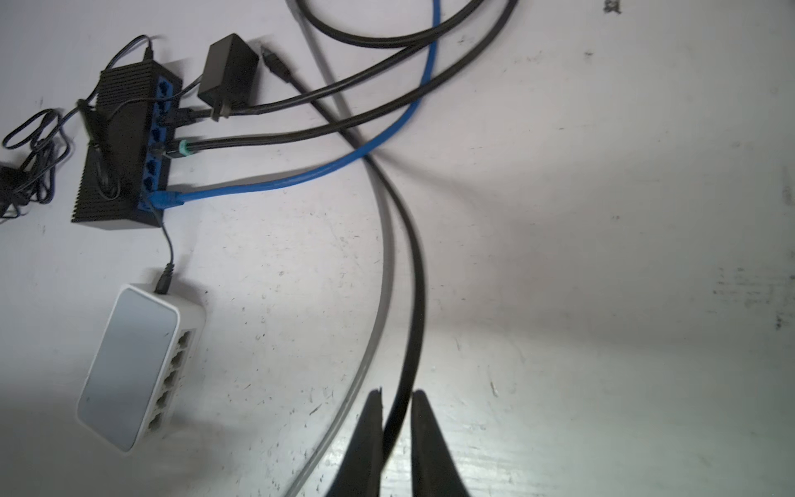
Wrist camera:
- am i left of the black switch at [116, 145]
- no
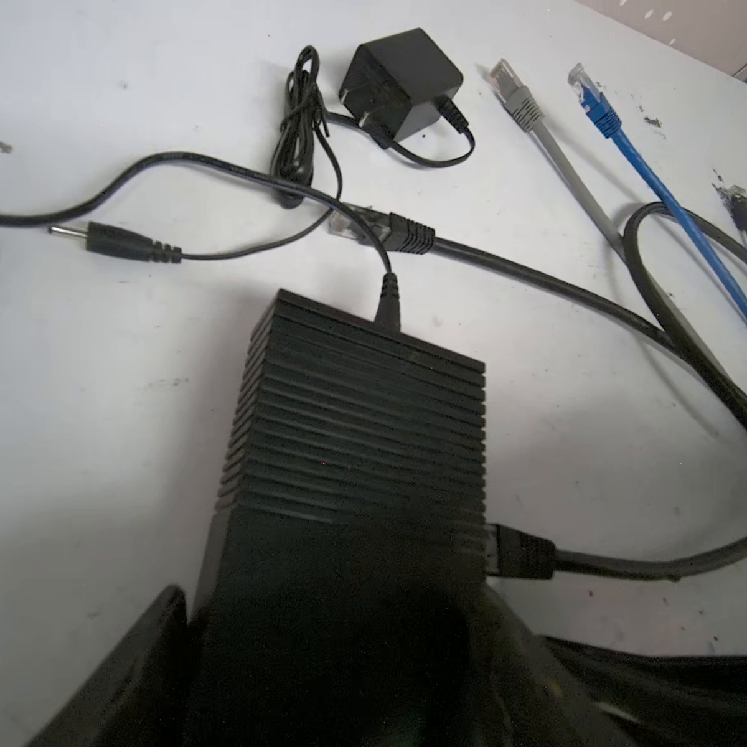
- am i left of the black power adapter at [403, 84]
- yes
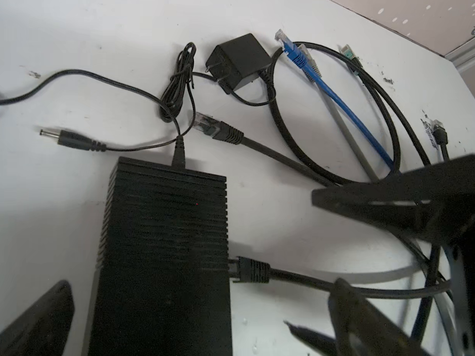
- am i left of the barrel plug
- no
